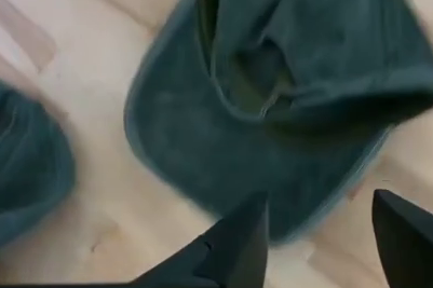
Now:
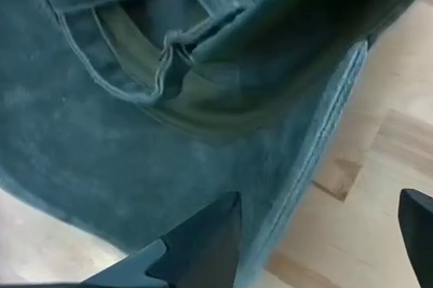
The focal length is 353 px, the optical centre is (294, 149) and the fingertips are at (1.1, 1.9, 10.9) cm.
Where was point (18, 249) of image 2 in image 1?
[107, 193]
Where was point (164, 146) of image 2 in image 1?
[250, 146]
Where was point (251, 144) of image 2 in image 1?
[310, 157]
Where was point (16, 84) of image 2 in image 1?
[165, 90]
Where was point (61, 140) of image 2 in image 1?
[180, 129]
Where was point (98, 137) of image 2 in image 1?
[205, 132]
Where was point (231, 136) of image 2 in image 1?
[297, 149]
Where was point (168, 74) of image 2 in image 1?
[269, 109]
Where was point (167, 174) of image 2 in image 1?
[247, 164]
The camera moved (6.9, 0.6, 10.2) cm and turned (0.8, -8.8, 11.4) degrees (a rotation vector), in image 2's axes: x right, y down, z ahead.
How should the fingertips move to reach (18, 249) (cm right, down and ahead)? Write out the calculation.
In image 1: (107, 193)
Lens distortion: small
Corrected for the turn = (107, 193) rotated by (-0.8, 8.8, -11.4) degrees = (183, 224)
Parallax in x = 183 − 18 = 165 px
Pixels from centre = 183 − 294 = -111 px
Depth = (focal length × move right − pixels from centre × move ahead) ÷ parallax = (353 × 6.9 − (-111) × 10.2) ÷ 165 = (2435.7 − (-1132.2)) ÷ 165 = 3567.9 ÷ 165 = 21.6 cm
Right of the camera ≈ -17.1 cm
Down from the camera ≈ 6.2 cm
From the fingertips = (right, down, depth) − fingertips = (-17.1, 6.2, 21.6) − (1.1, 1.9, 10.9) = (-18.2, 4.3, 10.7) cm
Between the fingers? no
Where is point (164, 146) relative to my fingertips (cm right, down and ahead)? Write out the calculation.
In image 1: (250, 146)
Lens distortion: small
Corrected for the turn = (250, 146) rotated by (-0.8, 8.8, -11.4) degrees = (305, 154)
Parallax in x = 305 − 164 = 141 px
Pixels from centre = 305 − 294 = 11 px
Depth = (focal length × move right − pixels from centre × move ahead) ÷ parallax = (353 × 6.9 − 11 × 10.2) ÷ 141 = (2435.7 − 112.2) ÷ 141 = 2323.5 ÷ 141 = 16.5 cm
Right of the camera = (x − centre x) × depth ÷ focal length = (164 − 294) × 16.5 ÷ 353 = -6.1 cm
Down from the camera = (y − centre y) × depth ÷ focal length = (146 − 149) × 16.5 ÷ 353 = -0.1 cm
From the fingertips = (right, down, depth) − fingertips = (-6.1, -0.1, 16.5) − (1.1, 1.9, 10.9) = (-7.2, -2.0, 5.6) cm
Between the fingers? no
